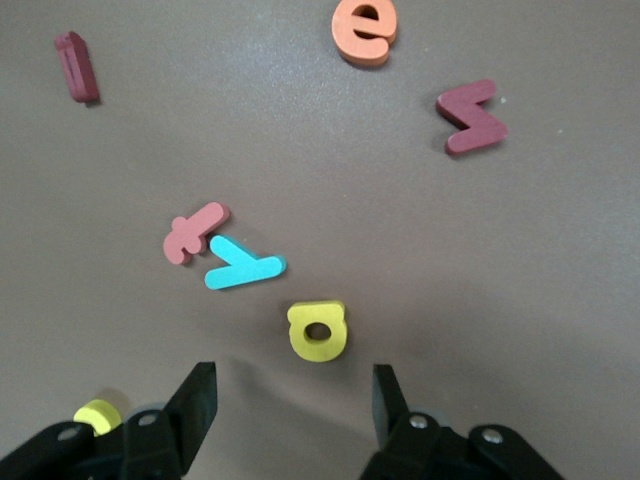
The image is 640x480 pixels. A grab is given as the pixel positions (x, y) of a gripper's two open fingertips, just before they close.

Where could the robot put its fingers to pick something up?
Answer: [[413, 136], [525, 103]]

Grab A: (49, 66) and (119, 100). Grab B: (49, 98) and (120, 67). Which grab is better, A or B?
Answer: B

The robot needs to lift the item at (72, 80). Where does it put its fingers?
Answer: [[49, 79], [111, 59]]

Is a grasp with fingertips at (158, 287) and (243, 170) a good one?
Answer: Yes

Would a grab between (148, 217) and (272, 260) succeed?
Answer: No

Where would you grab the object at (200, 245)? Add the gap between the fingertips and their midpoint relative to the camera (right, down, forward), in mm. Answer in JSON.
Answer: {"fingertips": [[211, 334], [235, 148]], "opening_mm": 84, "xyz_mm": [-44, 1, 171]}

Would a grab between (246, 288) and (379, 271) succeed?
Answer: No

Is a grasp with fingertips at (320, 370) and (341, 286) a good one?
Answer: Yes

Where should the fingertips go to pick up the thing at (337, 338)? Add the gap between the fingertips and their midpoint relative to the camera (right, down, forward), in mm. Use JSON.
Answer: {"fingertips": [[266, 328], [370, 325]], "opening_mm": 46, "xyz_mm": [-2, 38, 170]}

